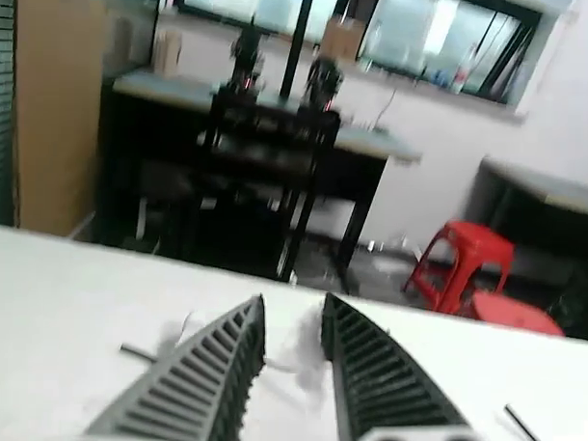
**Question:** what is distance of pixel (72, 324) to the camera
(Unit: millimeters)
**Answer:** About 334 millimeters.

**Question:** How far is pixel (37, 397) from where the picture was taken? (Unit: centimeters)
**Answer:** Depth: 27.8 centimeters.

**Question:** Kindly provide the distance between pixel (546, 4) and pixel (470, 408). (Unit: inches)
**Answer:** I get 80.2 inches.

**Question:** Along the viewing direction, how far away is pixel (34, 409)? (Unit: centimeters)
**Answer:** Roughly 27.1 centimeters from the viewpoint.

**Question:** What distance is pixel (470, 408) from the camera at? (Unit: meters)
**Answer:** About 0.382 meters from the camera.

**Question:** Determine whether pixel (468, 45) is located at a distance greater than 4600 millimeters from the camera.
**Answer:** No.

